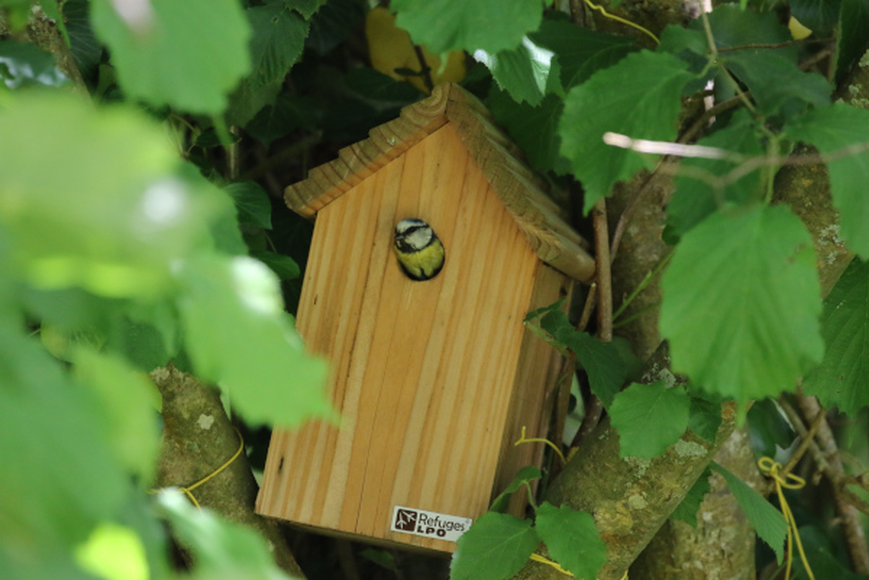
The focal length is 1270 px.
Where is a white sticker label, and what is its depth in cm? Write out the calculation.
Location: (429, 524)
Edge pixels: (393, 518), (467, 529)
Size in the image = sqrt((467 - 393)**2 + (529 - 518)**2) = 75 px
Real size ~ 4.5 cm
Distance from the camera = focal length * real size / size in the image = 1270 * 4.5 / 75 = 76.2 cm
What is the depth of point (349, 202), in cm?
79.2
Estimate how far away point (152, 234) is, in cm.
42.6
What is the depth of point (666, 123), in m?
0.592
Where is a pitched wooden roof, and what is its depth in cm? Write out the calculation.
Location: (484, 157)
Edge pixels: (339, 151), (585, 244)
Size in the image = sqrt((585 - 339)**2 + (244 - 151)**2) = 263 px
Real size ~ 16.0 cm
Distance from the camera = focal length * real size / size in the image = 1270 * 16.0 / 263 = 77.3 cm
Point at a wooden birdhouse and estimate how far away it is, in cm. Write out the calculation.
Location: (426, 332)
Edge pixels: (383, 541), (465, 93)
Size in the image = sqrt((465 - 383)**2 + (541 - 93)**2) = 455 px
Real size ~ 27.8 cm
Distance from the camera = focal length * real size / size in the image = 1270 * 27.8 / 455 = 77.6 cm
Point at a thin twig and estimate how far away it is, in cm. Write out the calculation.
Location: (603, 309)
Edge pixels: (577, 445), (606, 202)
Size in the image = sqrt((606 - 577)**2 + (445 - 202)**2) = 245 px
Real size ~ 16.1 cm
Distance from the camera = focal length * real size / size in the image = 1270 * 16.1 / 245 = 83.5 cm
